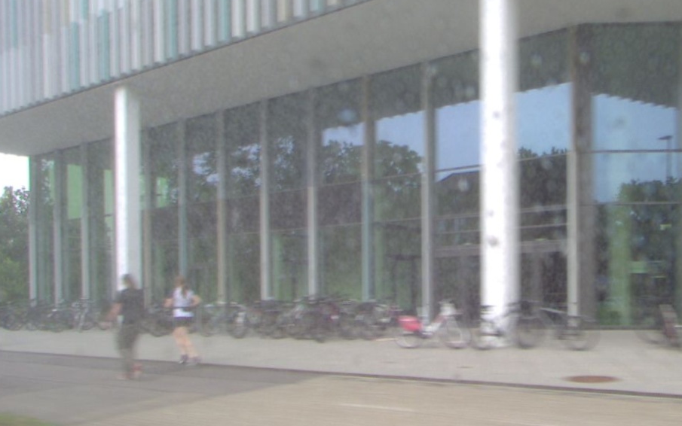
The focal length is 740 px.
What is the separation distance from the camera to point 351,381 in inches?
440

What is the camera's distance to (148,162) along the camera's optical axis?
106 feet

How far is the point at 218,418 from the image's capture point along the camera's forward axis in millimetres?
8602

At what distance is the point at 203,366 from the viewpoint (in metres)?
14.2

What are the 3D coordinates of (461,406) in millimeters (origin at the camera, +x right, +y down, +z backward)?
(1430, 2195, -8515)

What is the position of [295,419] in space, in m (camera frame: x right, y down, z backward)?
(-0.51, 2.25, -8.30)

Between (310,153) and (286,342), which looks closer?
(286,342)

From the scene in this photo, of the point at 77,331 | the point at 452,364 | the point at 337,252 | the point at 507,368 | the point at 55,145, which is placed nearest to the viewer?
the point at 507,368

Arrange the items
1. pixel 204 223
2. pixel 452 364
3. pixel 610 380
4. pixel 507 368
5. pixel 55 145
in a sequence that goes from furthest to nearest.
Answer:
pixel 55 145 > pixel 204 223 > pixel 452 364 > pixel 507 368 > pixel 610 380

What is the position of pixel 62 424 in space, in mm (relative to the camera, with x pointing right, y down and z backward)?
(-3135, 2330, -8646)

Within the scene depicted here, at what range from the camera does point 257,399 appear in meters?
9.85

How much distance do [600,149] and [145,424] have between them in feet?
47.8

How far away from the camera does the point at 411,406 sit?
8.55 m

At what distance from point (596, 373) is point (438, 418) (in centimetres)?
425

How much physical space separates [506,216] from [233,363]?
6.50 meters

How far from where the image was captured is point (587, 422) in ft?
23.6

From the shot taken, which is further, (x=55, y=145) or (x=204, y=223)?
(x=55, y=145)

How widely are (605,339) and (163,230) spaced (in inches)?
816

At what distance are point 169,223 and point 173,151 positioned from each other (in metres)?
7.17

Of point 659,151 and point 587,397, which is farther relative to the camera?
point 659,151

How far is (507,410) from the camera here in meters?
8.05

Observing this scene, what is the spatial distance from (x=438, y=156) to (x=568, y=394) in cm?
1447

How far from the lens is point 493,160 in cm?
1626
